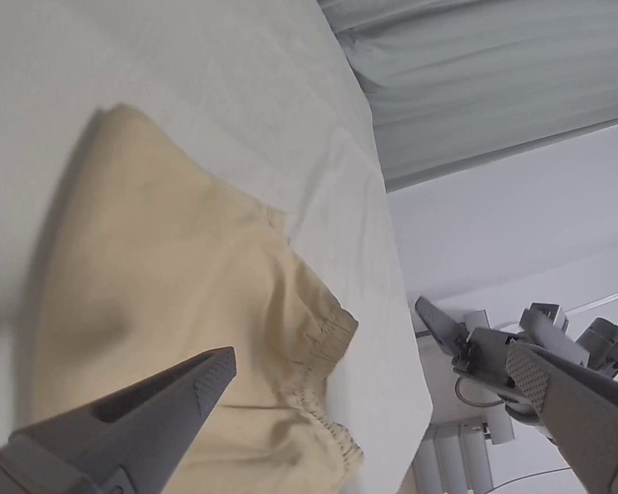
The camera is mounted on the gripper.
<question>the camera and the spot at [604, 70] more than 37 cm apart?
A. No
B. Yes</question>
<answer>B</answer>
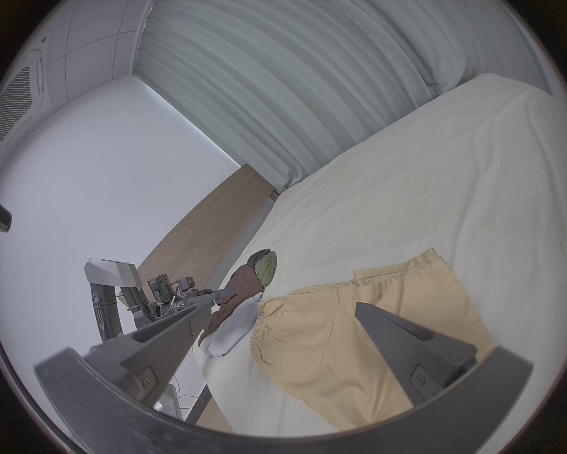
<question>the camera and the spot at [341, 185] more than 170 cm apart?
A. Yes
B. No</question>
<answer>B</answer>
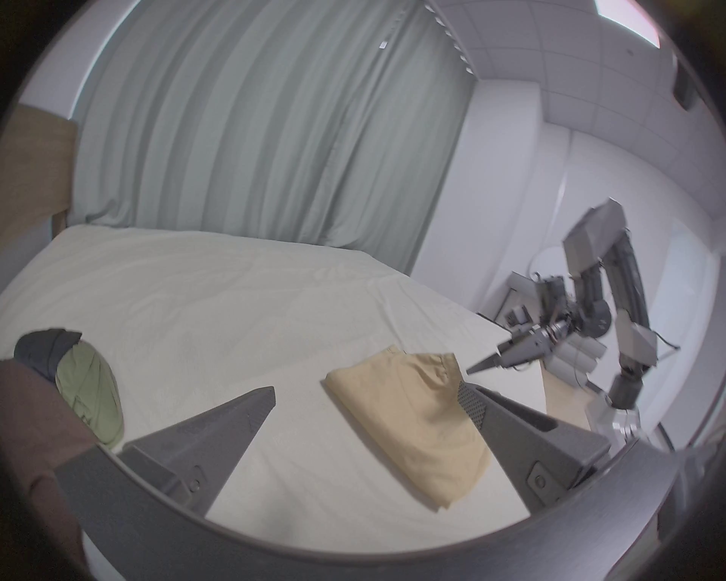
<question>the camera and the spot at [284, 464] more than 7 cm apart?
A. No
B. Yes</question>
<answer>B</answer>
